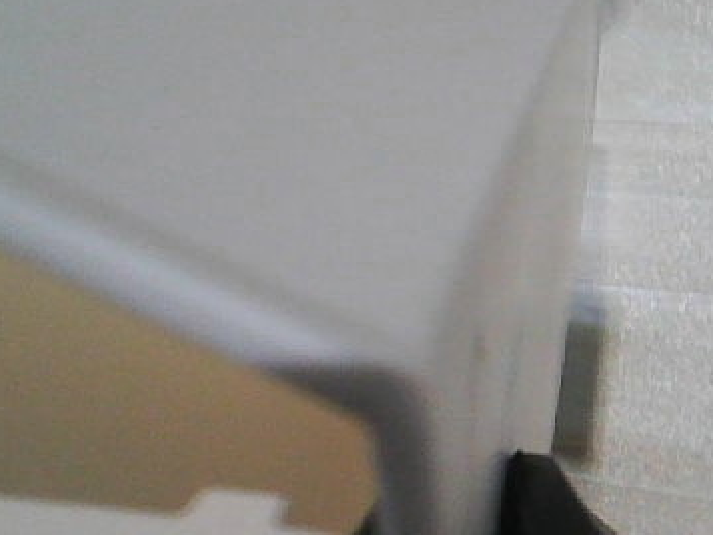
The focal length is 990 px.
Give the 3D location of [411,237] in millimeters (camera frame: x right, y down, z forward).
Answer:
(5, -3, 84)

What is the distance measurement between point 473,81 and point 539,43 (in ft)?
0.046

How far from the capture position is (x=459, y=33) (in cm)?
11.8

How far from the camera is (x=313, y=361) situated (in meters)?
0.072

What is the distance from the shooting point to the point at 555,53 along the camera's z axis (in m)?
0.116

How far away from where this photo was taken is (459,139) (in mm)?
95

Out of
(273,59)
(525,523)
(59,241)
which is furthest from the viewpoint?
(59,241)

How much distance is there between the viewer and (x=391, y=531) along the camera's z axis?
0.095m

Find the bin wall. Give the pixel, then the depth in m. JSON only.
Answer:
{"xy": [231, 93], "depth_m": 0.117}

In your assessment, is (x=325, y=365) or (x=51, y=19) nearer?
(x=325, y=365)

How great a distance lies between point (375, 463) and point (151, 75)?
0.198 feet

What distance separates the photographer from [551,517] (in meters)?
0.097

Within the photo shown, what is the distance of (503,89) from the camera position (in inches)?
4.05

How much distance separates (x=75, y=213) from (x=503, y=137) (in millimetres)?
87

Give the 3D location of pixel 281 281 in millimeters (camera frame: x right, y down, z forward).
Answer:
(-7, 1, 99)

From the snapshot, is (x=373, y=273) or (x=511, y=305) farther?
(x=511, y=305)

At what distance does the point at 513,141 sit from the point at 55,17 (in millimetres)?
80

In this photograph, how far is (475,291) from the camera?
8.5cm
